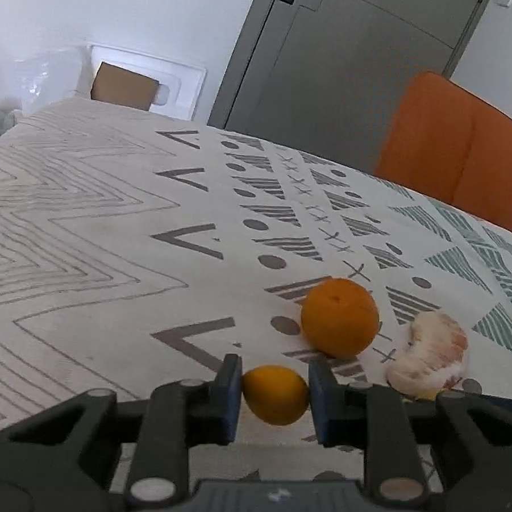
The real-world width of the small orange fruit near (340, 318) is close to 42 mm.
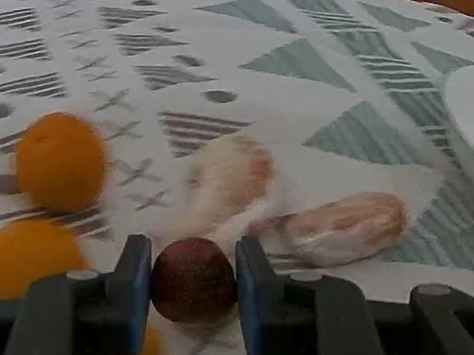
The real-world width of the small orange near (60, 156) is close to 39 mm.
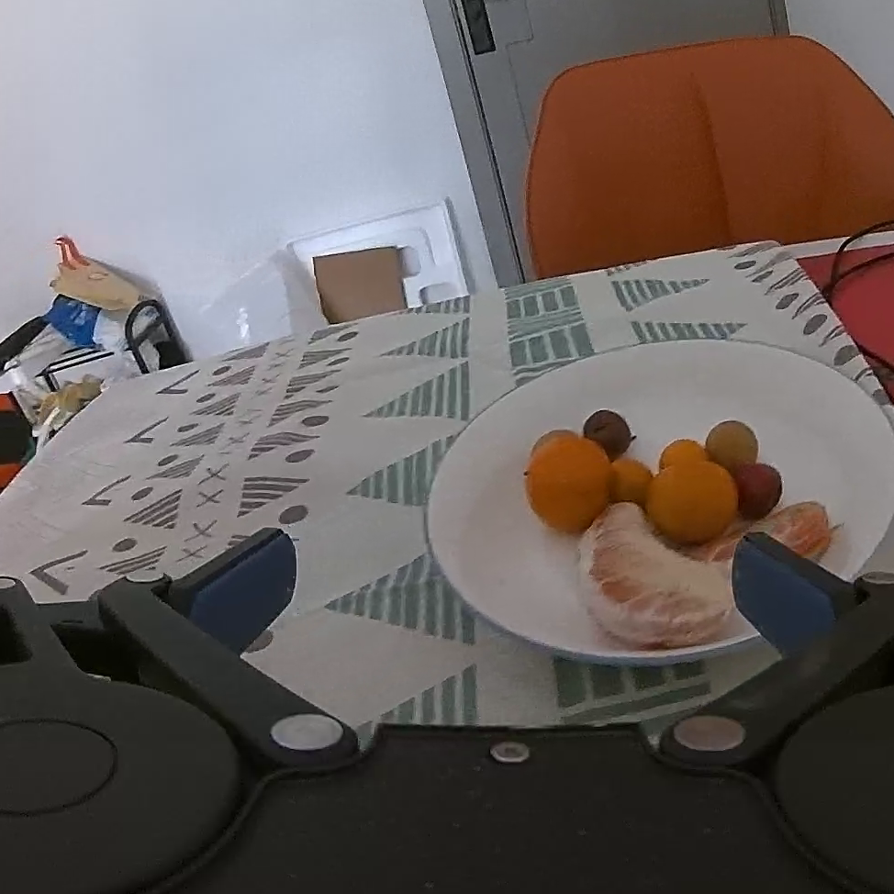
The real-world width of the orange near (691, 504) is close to 39 mm.
